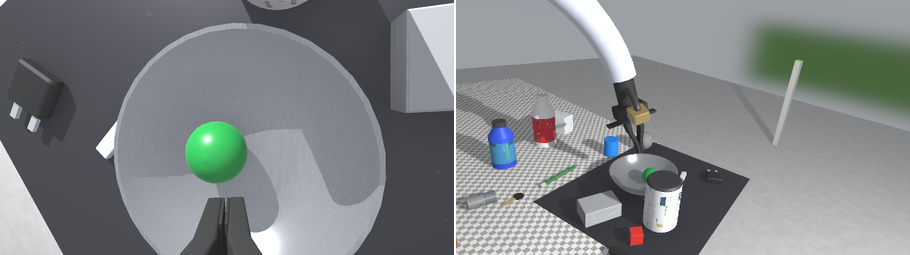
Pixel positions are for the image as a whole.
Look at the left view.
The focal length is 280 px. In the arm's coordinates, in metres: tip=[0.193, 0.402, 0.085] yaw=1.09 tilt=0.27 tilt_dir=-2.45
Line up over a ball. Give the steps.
Ball: at (216, 152)
Going straight down, the gripper lands at: (264, 164)
Offset right in the picture ~ -0.021 m
Offset up in the picture ~ 0.017 m
Picture right, in the arm's axes = (cos(yaw), sin(yaw)) = (cos(1.09), sin(1.09)) = (0.462, 0.887)
Picture up, in the arm's axes = (-sin(yaw), cos(yaw)) = (-0.887, 0.462)
Move = offset right * picture right + offset up * picture up = -0.021 * (0.462, 0.887) + 0.017 * (-0.887, 0.462) = (-0.025, -0.011) m
Goal = tip + move = (0.193, 0.402) + (-0.025, -0.011) = (0.168, 0.391) m
Distance to move = sqrt((-0.025)**2 + (-0.011)**2) = 0.027 m
Lined up before moving (within 0.02 m)? 0.027 >= 0.02, so no
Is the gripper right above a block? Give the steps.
Block: at (435, 59)
Going straight down, the gripper lands at: (264, 164)
Offset right in the picture ~ 0.097 m
Offset up in the picture ~ 0.067 m
Picture right, in the arm's axes = (cos(yaw), sin(yaw)) = (cos(1.09), sin(1.09)) = (0.462, 0.887)
Picture up, in the arm's axes = (-sin(yaw), cos(yaw)) = (-0.887, 0.462)
Move = offset right * picture right + offset up * picture up = 0.097 * (0.462, 0.887) + 0.067 * (-0.887, 0.462) = (-0.015, 0.117) m
Goal = tip + move = (0.193, 0.402) + (-0.015, 0.117) = (0.178, 0.519) m
Distance to move = sqrt((-0.015)**2 + 0.117**2) = 0.118 m
Lined up (within 0.02 m)? 0.118 >= 0.02, so no
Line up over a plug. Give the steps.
Plug: at (34, 91)
Going straight down, the gripper lands at: (264, 164)
Offset right in the picture ~ -0.193 m
Offset up in the picture ~ 0.059 m
Picture right, in the arm's axes = (cos(yaw), sin(yaw)) = (cos(1.09), sin(1.09)) = (0.462, 0.887)
Picture up, in the arm's axes = (-sin(yaw), cos(yaw)) = (-0.887, 0.462)
Move = offset right * picture right + offset up * picture up = -0.193 * (0.462, 0.887) + 0.059 * (-0.887, 0.462) = (-0.141, -0.144) m
Goal = tip + move = (0.193, 0.402) + (-0.141, -0.144) = (0.052, 0.258) m
Distance to move = sqrt((-0.141)**2 + (-0.144)**2) = 0.202 m
Lined up before moving (within 0.02 m)? 0.202 >= 0.02, so no
